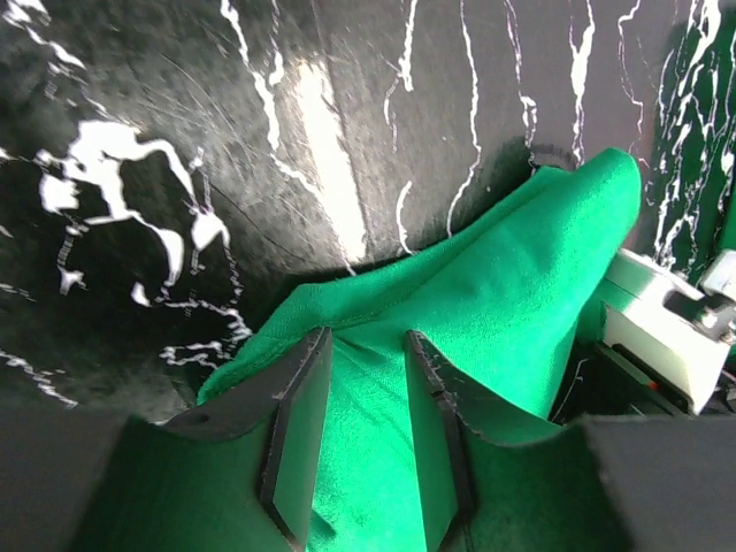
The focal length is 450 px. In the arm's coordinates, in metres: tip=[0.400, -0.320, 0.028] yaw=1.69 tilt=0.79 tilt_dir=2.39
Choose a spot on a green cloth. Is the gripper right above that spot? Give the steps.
Green cloth: at (497, 293)
Spot straight below the gripper: (364, 338)
Error right in the picture ~ 0.045 m
Error up in the picture ~ 0.011 m
Picture right, in the arm's axes = (cos(yaw), sin(yaw)) = (cos(1.69), sin(1.69)) = (-0.119, 0.993)
Picture up, in the arm's axes = (-sin(yaw), cos(yaw)) = (-0.993, -0.119)
Move = error right * picture right + error up * picture up = 0.045 * (-0.119, 0.993) + 0.011 * (-0.993, -0.119) = (-0.016, 0.043) m
New position = tip + move = (0.400, -0.320) + (-0.016, 0.043) = (0.384, -0.277) m
Length of the move = sqrt((-0.016)**2 + 0.043**2) = 0.046 m
Lined up (within 0.02 m)? 0.046 >= 0.02, so no
